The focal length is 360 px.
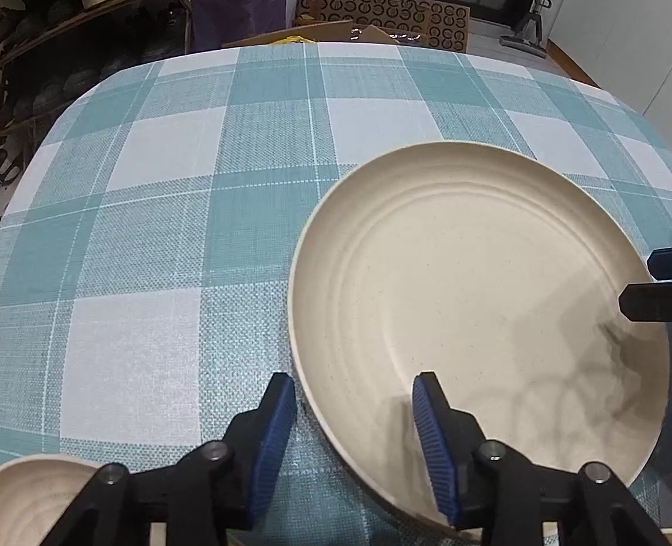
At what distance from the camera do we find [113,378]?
13.7 centimetres

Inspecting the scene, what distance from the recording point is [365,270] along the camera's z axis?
0.526ft

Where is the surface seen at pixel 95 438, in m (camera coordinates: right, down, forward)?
(-0.109, 0.072, 0.122)

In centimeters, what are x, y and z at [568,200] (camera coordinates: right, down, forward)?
(13.7, -4.5, 17.8)

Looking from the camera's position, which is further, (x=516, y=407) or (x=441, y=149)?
(x=441, y=149)

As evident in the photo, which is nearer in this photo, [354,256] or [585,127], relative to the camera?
[354,256]

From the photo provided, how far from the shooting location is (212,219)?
18.3cm

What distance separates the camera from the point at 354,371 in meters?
0.134

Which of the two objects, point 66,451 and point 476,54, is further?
point 476,54

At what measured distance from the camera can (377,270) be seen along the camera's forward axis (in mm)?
162

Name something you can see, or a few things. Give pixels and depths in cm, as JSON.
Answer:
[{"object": "table", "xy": [135, 228], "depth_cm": 17.9}]

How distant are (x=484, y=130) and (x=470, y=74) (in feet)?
0.312

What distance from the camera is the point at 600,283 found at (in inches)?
6.39

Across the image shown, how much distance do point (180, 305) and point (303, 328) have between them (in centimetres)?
6.7

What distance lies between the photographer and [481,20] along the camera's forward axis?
53.12 inches

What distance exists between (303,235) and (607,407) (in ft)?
0.536

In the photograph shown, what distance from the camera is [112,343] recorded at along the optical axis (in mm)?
145

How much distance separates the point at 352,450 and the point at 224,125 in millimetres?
215
